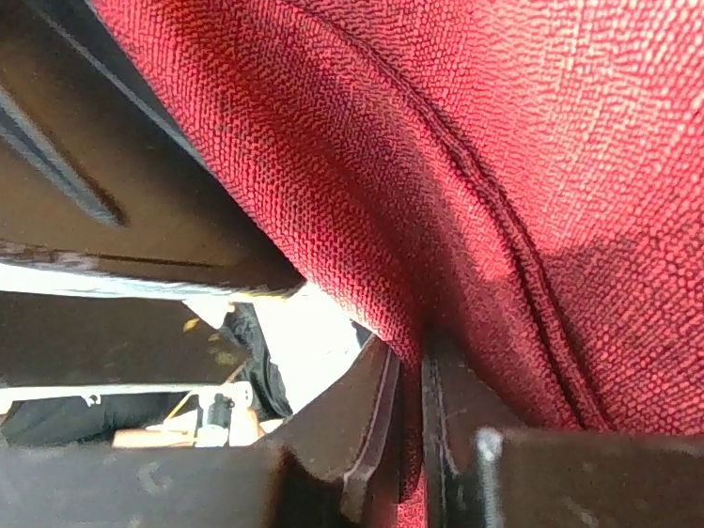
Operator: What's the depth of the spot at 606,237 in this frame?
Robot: Approximately 0.090 metres.
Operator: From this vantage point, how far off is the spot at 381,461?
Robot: Approximately 0.073 metres.
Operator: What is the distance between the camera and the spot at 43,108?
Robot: Approximately 0.110 metres.
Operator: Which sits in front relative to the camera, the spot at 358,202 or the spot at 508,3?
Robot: The spot at 508,3.
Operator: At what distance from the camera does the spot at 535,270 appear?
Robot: Approximately 0.110 metres.
